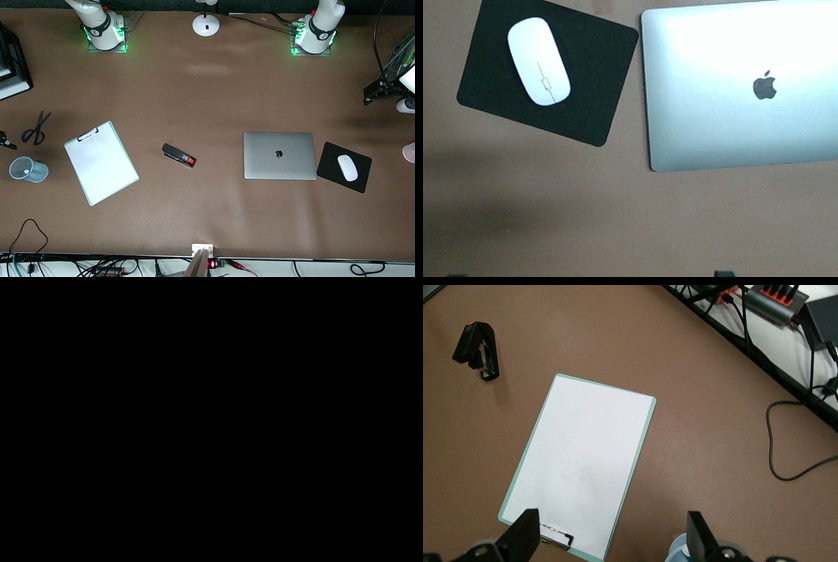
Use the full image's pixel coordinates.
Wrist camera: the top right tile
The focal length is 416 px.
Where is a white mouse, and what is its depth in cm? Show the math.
Position in the image: (540, 62)
Opposite edges: (523, 20), (553, 104)
Size in the image = √((553 - 523)² + (104 - 20)²) = 89 px
Real size ≈ 11.2 cm
Depth = focal length × real size / size in the image = 416 × 11.2 / 89 = 52.4 cm
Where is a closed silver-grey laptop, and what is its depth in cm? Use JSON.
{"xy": [763, 81], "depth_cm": 53.2}
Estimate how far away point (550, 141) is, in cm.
55.3
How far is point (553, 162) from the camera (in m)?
0.557
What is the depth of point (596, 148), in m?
0.554
